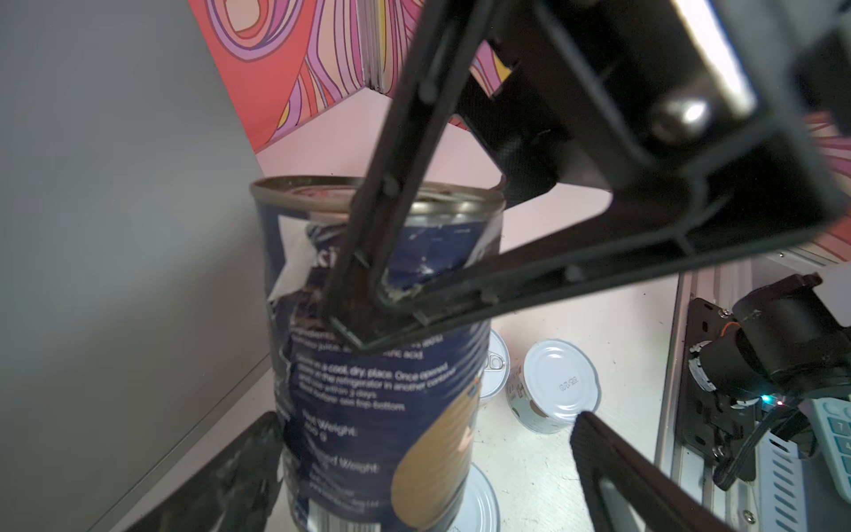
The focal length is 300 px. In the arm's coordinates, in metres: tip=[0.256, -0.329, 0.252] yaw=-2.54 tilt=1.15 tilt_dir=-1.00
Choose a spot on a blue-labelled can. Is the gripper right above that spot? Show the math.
Blue-labelled can: pixel (376, 416)
Going straight down, the gripper lands at: (426, 432)
Gap right in the picture ≈ -0.014 m
Gap up in the picture ≈ 0.000 m
Picture right, in the arm's axes = (cos(yaw), sin(yaw)) = (cos(-2.54), sin(-2.54)) = (-0.824, -0.566)
Picture up, in the arm's axes = (-sin(yaw), cos(yaw)) = (0.566, -0.824)
Move = gap right × picture right + gap up × picture up = -0.014 × (-0.824, -0.566) + 0.000 × (0.566, -0.824) = (0.012, 0.008) m
New position = tip + move = (0.256, -0.329) + (0.012, 0.008) = (0.268, -0.321) m
Length of the move = √(0.012² + 0.008²) = 0.014 m
Lined up (within 0.02 m)? 0.014 < 0.02, so yes
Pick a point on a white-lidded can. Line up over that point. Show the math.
White-lidded can: pixel (554, 385)
Going straight down, the gripper lands at: (426, 432)
Gap right in the picture ≈ 0.135 m
Gap up in the picture ≈ 0.071 m
Picture right, in the arm's axes = (cos(yaw), sin(yaw)) = (cos(-2.54), sin(-2.54)) = (-0.824, -0.566)
Picture up, in the arm's axes = (-sin(yaw), cos(yaw)) = (0.566, -0.824)
Move = gap right × picture right + gap up × picture up = 0.135 × (-0.824, -0.566) + 0.071 × (0.566, -0.824) = (-0.071, -0.135) m
New position = tip + move = (0.256, -0.329) + (-0.071, -0.135) = (0.185, -0.464) m
Length of the move = √((-0.071)² + (-0.135)²) = 0.153 m
Lined up before the move (within 0.02 m)? 0.153 ≥ 0.02, so no
